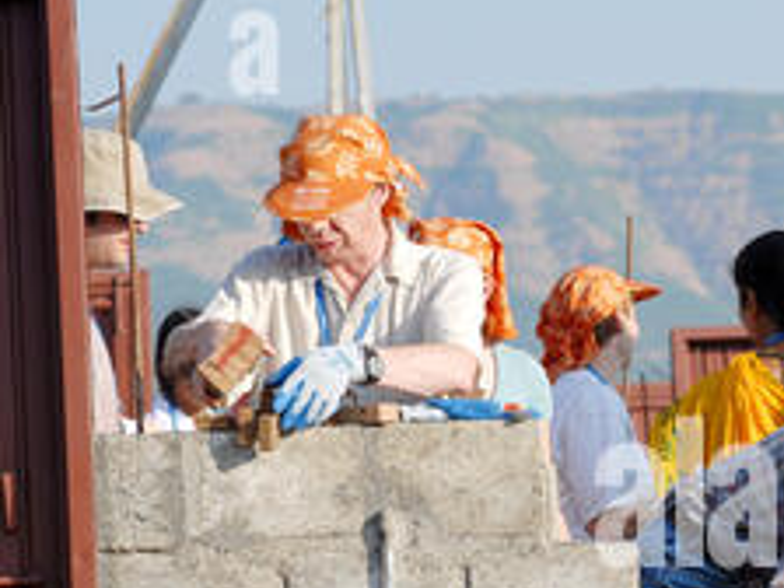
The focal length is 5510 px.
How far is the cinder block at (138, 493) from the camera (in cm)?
1313.3
